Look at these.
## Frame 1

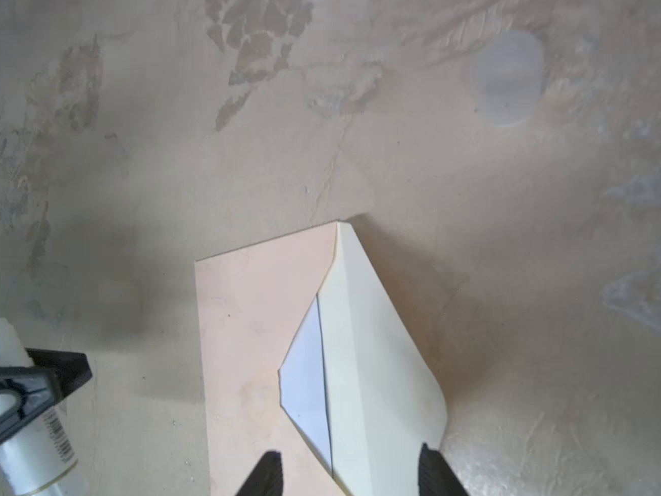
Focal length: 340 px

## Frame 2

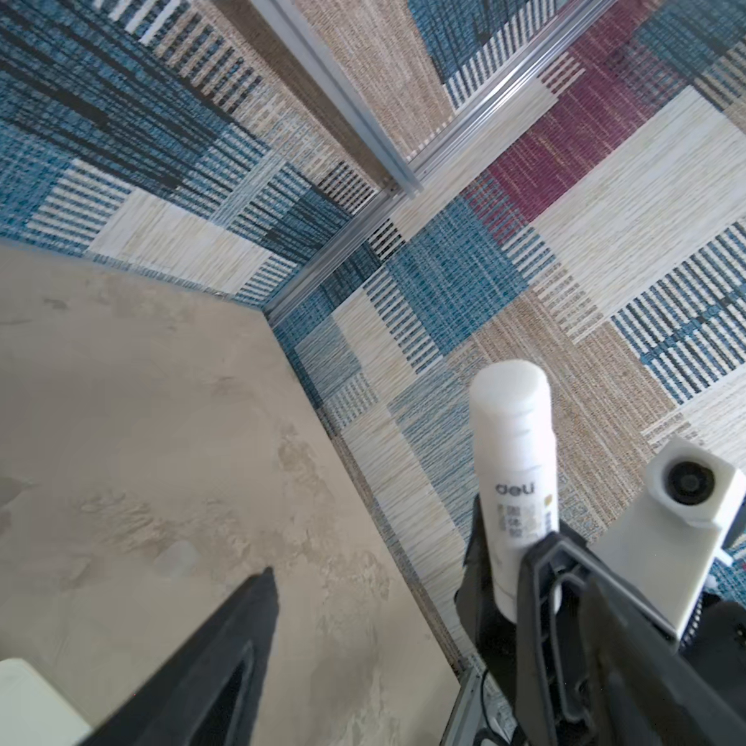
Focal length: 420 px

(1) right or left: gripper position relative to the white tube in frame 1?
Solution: right
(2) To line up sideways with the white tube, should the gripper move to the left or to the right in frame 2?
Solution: right
